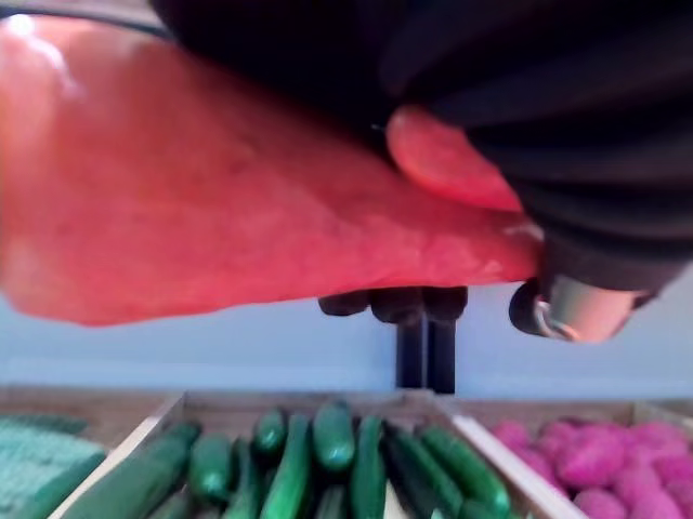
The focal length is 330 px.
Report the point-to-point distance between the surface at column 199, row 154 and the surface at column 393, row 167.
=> 43 millimeters.
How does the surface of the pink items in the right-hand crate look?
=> It looks bumpy and uneven.
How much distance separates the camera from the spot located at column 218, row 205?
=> 67 millimeters.
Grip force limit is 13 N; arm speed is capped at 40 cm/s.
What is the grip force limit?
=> 13 N
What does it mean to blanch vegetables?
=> Boil briefly, then cool in ice water
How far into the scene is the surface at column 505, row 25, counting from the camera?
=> 45 millimeters.
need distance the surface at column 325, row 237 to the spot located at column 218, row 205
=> 24 millimeters.
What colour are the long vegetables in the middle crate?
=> Dark green
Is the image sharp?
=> No, it looks soft and somewhat blurry.
